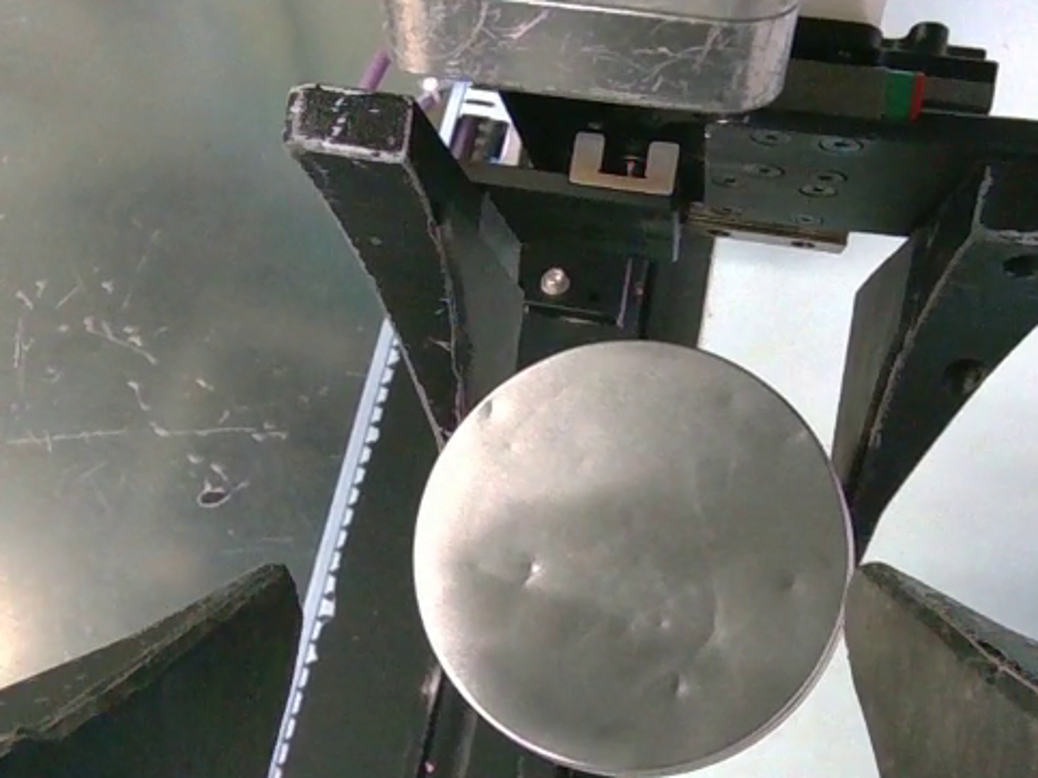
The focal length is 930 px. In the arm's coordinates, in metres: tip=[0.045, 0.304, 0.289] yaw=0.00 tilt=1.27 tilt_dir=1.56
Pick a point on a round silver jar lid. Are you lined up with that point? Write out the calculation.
Round silver jar lid: at (635, 540)
Going straight down, the gripper lands at: (566, 614)
Error right in the picture ~ 0.013 m
Error up in the picture ~ 0.013 m
Picture right, in the arm's axes = (cos(yaw), sin(yaw)) = (cos(0.00), sin(0.00)) = (1.000, 0.000)
Picture up, in the arm's axes = (-sin(yaw), cos(yaw)) = (0.000, 1.000)
Move = error right * picture right + error up * picture up = 0.013 * (1.000, 0.000) + 0.013 * (0.000, 1.000) = (0.013, 0.013) m
Goal = tip + move = (0.045, 0.304) + (0.013, 0.013) = (0.058, 0.317) m
Distance to move = sqrt(0.013**2 + 0.013**2) = 0.018 m
Lined up (within 0.02 m)? 0.018 < 0.02, so yes
